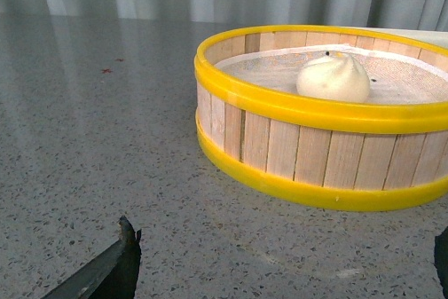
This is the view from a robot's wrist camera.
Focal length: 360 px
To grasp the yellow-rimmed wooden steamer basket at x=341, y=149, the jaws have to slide right.
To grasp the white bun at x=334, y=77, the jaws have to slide right.
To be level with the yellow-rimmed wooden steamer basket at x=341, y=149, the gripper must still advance 9.6 cm.
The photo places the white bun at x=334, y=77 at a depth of 26.5 cm.
